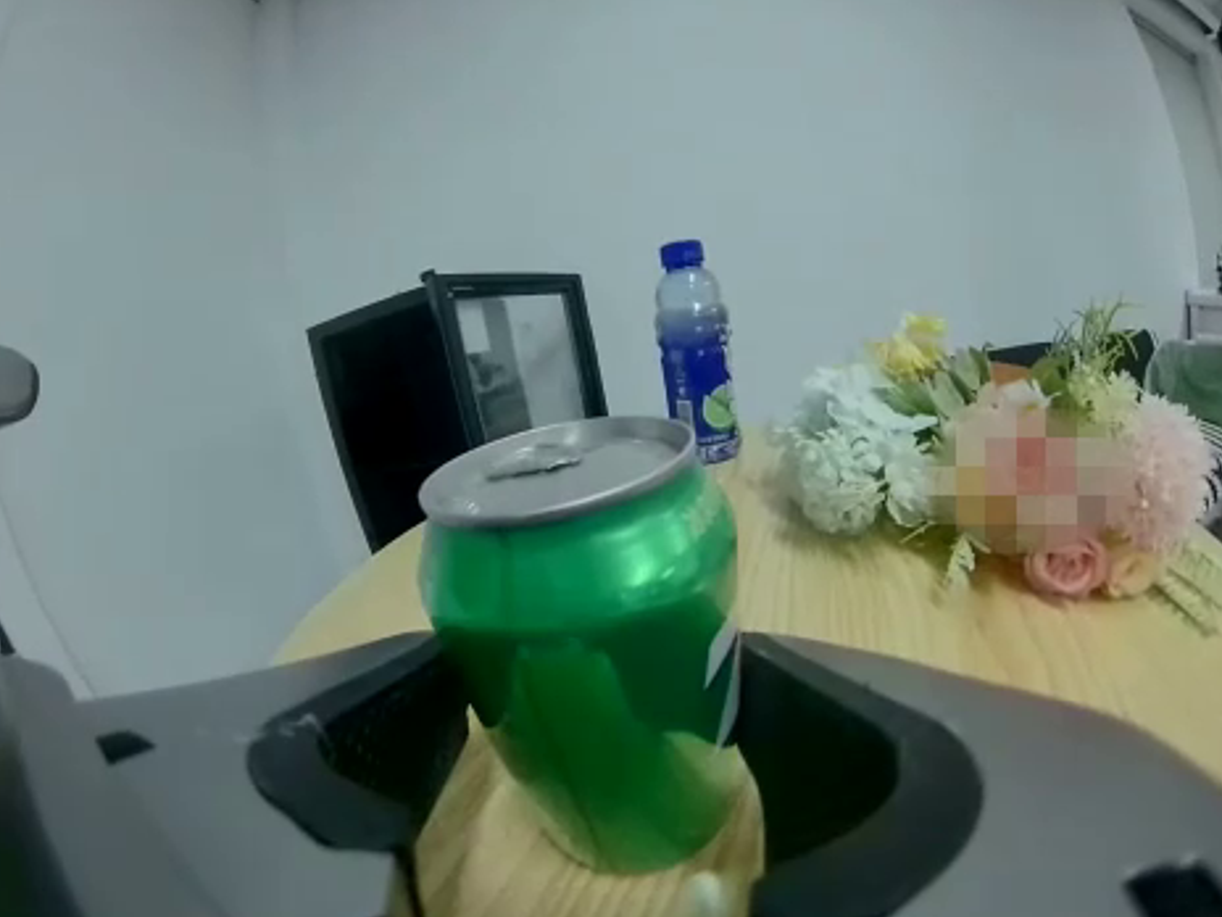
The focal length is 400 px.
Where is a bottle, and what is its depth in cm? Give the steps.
Location: (691, 320)
Edges: (661, 354), (726, 348)
Span in the image = sqrt((726 - 661)**2 + (354 - 348)**2) = 65 px
True span ~ 5.9 cm
Distance from the camera = focal length * true span / span in the image = 400 * 5.9 / 65 = 36.3 cm
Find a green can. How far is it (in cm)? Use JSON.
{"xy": [580, 549], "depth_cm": 5.9}
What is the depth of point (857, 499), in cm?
17.7
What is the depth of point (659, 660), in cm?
6.2
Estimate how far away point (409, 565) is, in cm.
27.1
